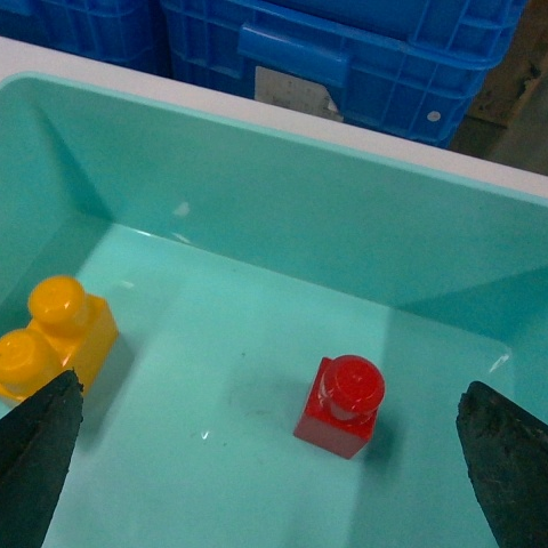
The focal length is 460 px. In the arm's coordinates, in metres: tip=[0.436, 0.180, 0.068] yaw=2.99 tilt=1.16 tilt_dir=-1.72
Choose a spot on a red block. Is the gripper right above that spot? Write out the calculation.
Red block: at (343, 407)
Spot straight below the gripper: (245, 515)
Gap right in the picture ≈ 0.039 m
Gap up in the picture ≈ 0.032 m
Picture right, in the arm's axes = (cos(yaw), sin(yaw)) = (cos(2.99), sin(2.99)) = (-0.989, 0.151)
Picture up, in the arm's axes = (-sin(yaw), cos(yaw)) = (-0.151, -0.989)
Move = gap right · picture right + gap up · picture up = 0.039 · (-0.989, 0.151) + 0.032 · (-0.151, -0.989) = (-0.043, -0.026) m
New position = tip + move = (0.436, 0.180) + (-0.043, -0.026) = (0.393, 0.154) m
Distance to move = √((-0.043)² + (-0.026)²) = 0.050 m
Lined up (within 0.02 m)? 0.050 ≥ 0.02, so no
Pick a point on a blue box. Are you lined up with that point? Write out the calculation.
Blue box: at (296, 55)
Spot straight below the gripper: (245, 515)
Gap right in the picture ≈ 0.045 m
Gap up in the picture ≈ 0.360 m
Picture right, in the arm's axes = (cos(yaw), sin(yaw)) = (cos(2.99), sin(2.99)) = (-0.989, 0.151)
Picture up, in the arm's axes = (-sin(yaw), cos(yaw)) = (-0.151, -0.989)
Move = gap right · picture right + gap up · picture up = 0.045 · (-0.989, 0.151) + 0.360 · (-0.151, -0.989) = (-0.099, -0.349) m
New position = tip + move = (0.436, 0.180) + (-0.099, -0.349) = (0.337, -0.169) m
Distance to move = √((-0.099)² + (-0.349)²) = 0.363 m
Lined up (within 0.02 m)? 0.363 ≥ 0.02, so no
